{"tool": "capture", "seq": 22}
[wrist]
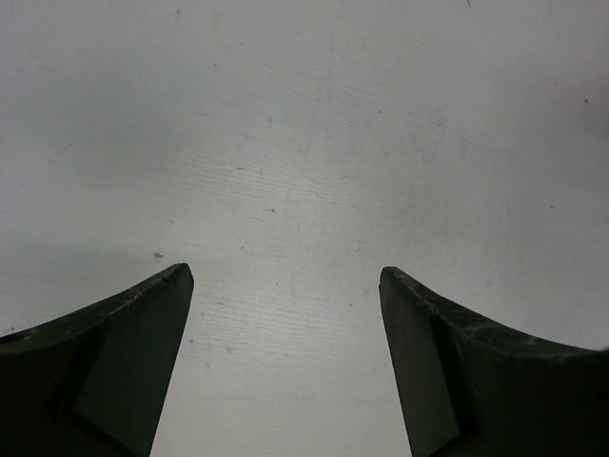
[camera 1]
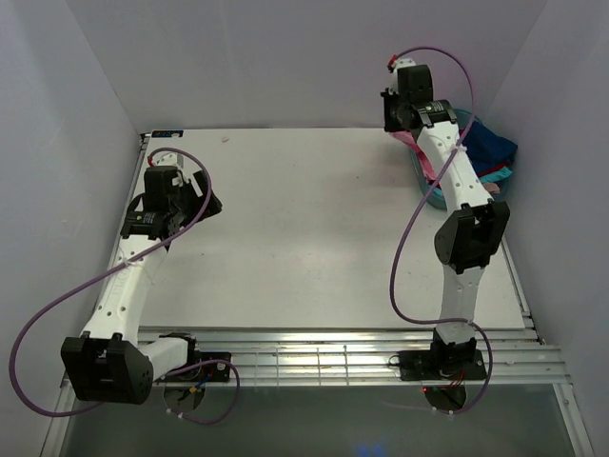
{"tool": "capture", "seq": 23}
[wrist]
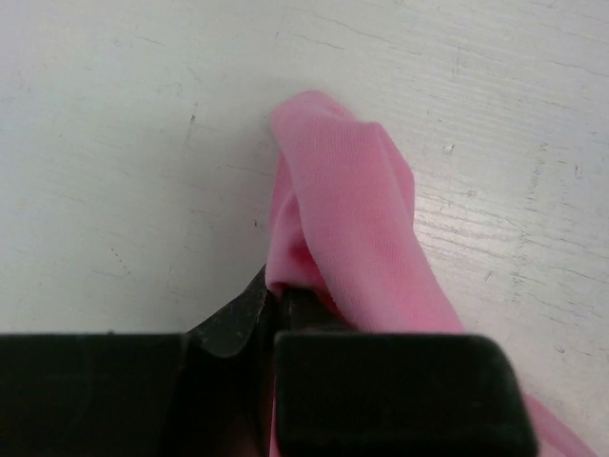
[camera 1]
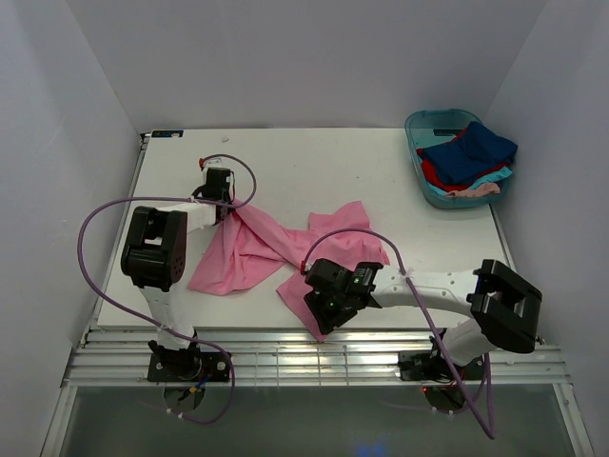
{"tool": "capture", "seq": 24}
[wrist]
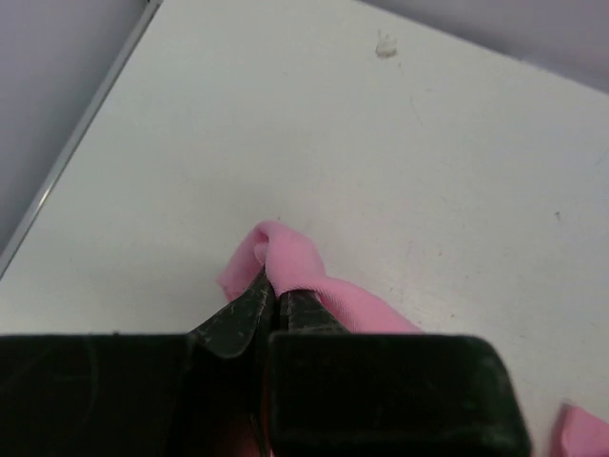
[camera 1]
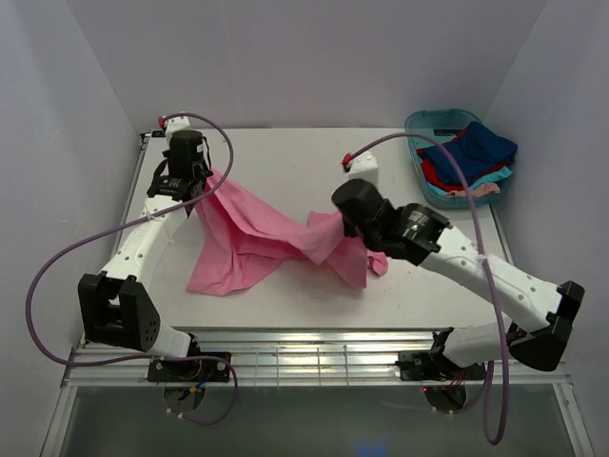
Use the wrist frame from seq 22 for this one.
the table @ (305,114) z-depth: 344 millimetres
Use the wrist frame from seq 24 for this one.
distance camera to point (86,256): 370 millimetres
